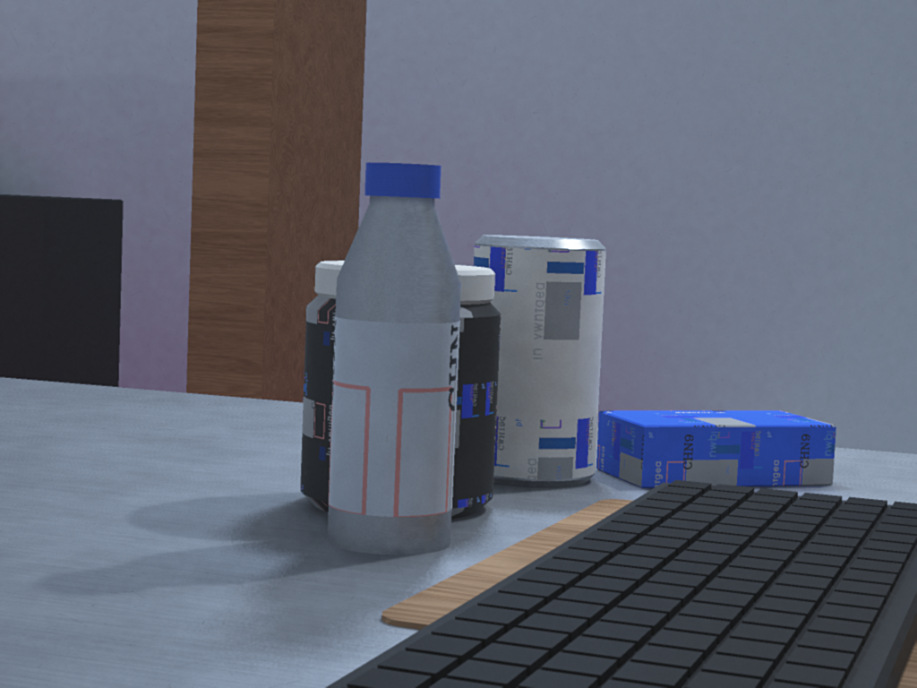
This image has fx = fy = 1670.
Calculate the distance from the box at (715, 448) to the bottle at (395, 372). (in centimeters) A rough figure will do. -> 25
What depth does the camera see the can at (546, 356) at? (in centimeters) A rough figure will do. -> 81
Distance of the box at (715, 448) from the lens? (in centimeters) A rough figure will do. -> 84
Quick sanity check: point (723, 486) more than 100 centimeters out from the camera? -> No
Point (883, 439) is how far from the camera? (in centimeters) A rough figure will do. -> 581
